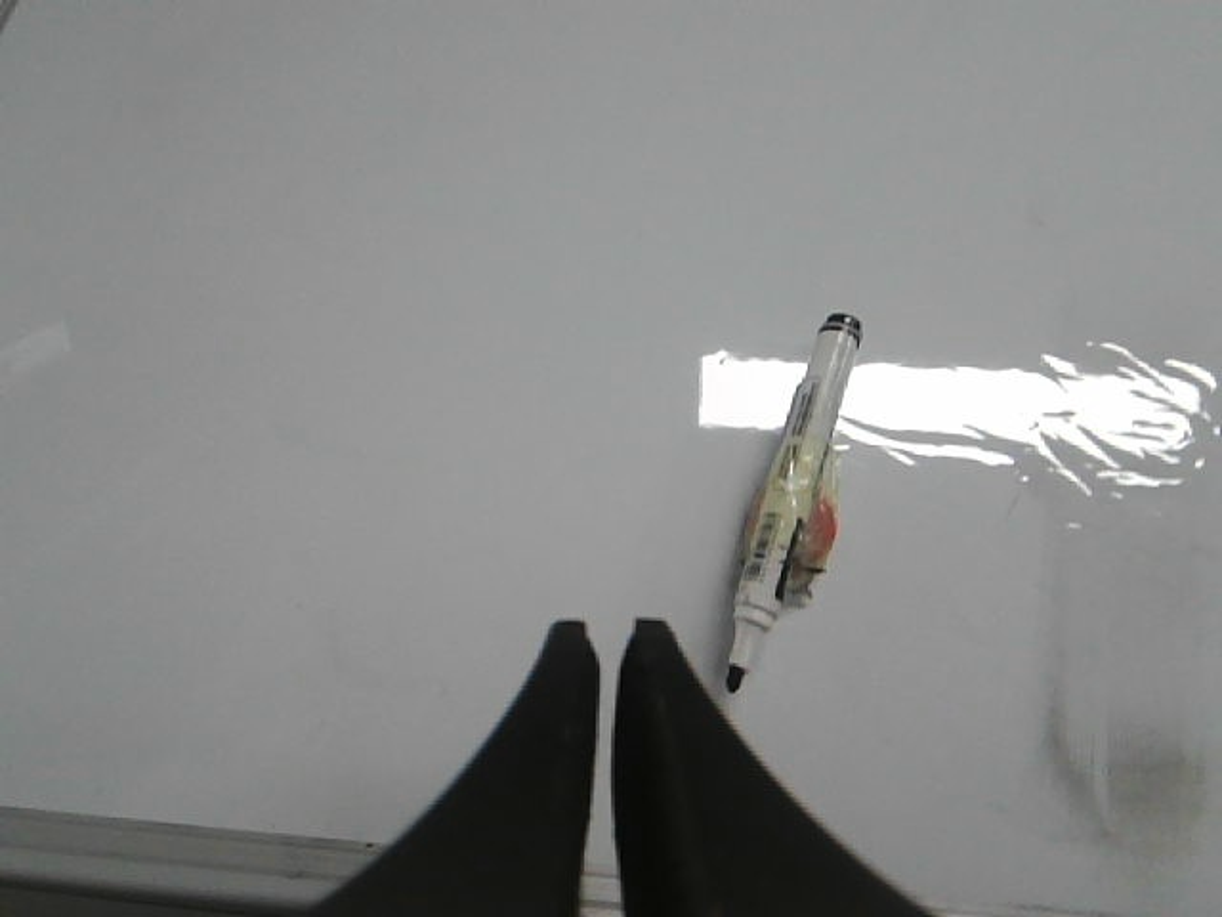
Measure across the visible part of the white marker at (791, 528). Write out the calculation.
Real size: about 13.8 cm
Opposite edges: (738, 689), (860, 323)
Apparent size = sqrt((860 - 738)^2 + (689 - 323)^2) = 386 px
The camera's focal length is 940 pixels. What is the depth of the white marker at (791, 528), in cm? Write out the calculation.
Distance from the camera = focal length * real size / apparent size = 940 * 13.8 / 386 = 33.6 cm
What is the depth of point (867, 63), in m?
0.428
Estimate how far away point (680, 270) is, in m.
0.382
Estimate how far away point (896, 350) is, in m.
0.367
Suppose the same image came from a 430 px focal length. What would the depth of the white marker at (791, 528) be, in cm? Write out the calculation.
Distance from the camera = focal length * real size / apparent size = 430 * 13.8 / 386 = 15.4 cm
